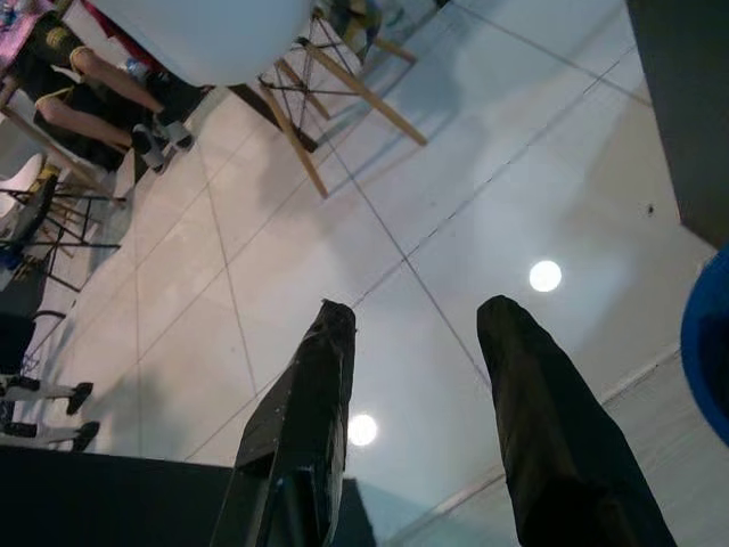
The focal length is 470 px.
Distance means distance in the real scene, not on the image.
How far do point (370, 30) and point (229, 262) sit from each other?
0.866 metres

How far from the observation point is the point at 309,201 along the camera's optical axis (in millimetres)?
1434

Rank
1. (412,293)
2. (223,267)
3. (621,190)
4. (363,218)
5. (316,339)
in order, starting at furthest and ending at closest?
(223,267)
(363,218)
(412,293)
(621,190)
(316,339)

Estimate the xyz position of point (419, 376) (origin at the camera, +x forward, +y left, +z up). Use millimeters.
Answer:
(931, -105, -209)

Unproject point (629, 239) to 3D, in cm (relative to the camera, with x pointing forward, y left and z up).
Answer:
(80.7, -45.6, 5.5)

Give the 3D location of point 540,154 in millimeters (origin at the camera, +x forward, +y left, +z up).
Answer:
(974, -363, 246)

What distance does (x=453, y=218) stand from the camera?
1048mm

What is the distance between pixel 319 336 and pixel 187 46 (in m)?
1.027

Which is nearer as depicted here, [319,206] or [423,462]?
[423,462]

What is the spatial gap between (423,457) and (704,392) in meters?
0.533

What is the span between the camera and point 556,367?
0.075m

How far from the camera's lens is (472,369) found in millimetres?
870

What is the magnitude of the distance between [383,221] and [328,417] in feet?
3.699

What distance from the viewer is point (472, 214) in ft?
3.347

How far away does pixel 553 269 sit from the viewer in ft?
2.818

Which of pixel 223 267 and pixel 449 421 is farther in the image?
pixel 223 267

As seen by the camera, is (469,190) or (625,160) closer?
(625,160)

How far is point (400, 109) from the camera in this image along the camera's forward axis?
4.422 ft

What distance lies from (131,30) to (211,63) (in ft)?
0.504

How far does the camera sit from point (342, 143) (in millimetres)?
1459

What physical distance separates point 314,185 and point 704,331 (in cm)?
109.7

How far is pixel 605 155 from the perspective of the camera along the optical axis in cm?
88.4

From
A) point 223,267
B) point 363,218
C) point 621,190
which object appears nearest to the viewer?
point 621,190
